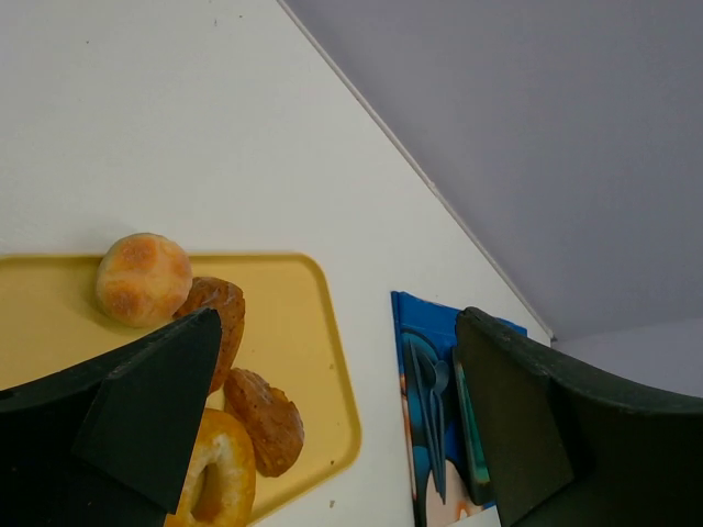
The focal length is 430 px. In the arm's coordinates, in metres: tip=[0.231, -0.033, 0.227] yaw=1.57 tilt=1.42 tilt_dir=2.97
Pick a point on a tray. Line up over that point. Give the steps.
Tray: pixel (55, 328)
Going straight down, the gripper lands at: (105, 395)
Error right in the image ≈ -0.040 m
Error up in the image ≈ 0.037 m
Image right, in the arm's axes = (cos(yaw), sin(yaw)) = (cos(1.57), sin(1.57)) = (0.001, 1.000)
Image up, in the arm's axes = (-sin(yaw), cos(yaw)) = (-1.000, 0.001)
Move = error right × image right + error up × image up = -0.040 × (0.001, 1.000) + 0.037 × (-1.000, 0.001) = (-0.037, -0.040) m
New position = tip + move = (0.231, -0.033) + (-0.037, -0.040) = (0.194, -0.073) m
Distance to move = √((-0.037)² + (-0.040)²) = 0.054 m
Lined up to begin with (within 0.02 m)? 0.054 ≥ 0.02, so no
